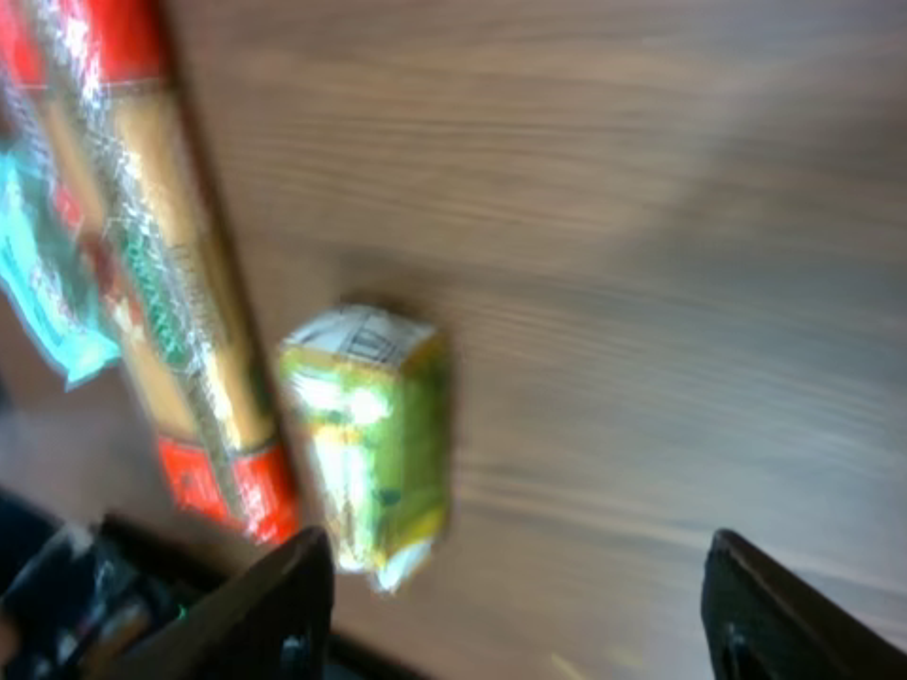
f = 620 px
To grasp the teal wipes packet, the jaws have to slide left.
Only counting the approach direction, the teal wipes packet is forward of the fingertip plane by 22.9 cm.
